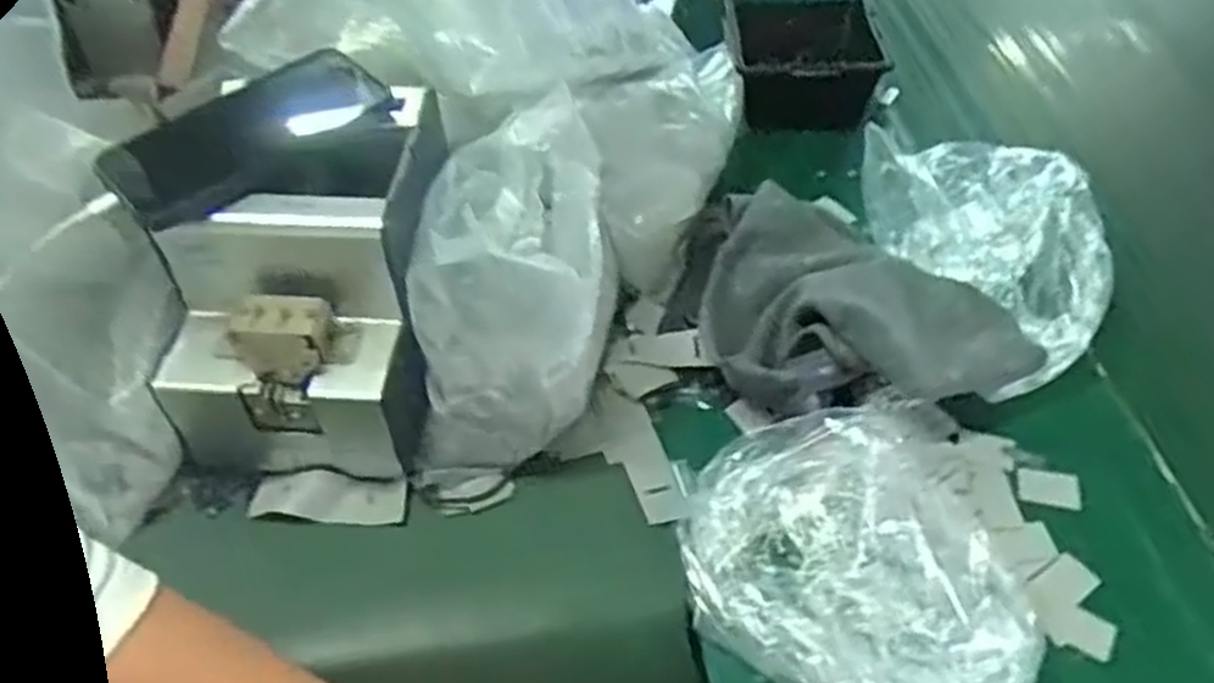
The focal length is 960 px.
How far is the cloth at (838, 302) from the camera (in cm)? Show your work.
Edges: (707, 207), (1030, 375)
Physical size ≈ 22.5 cm
Apparent size = sqrt((1030 - 707)^2 + (375 - 207)^2) = 364 px
Depth = focal length * physical size / apparent size = 960 * 22.5 / 364 = 59.3 cm
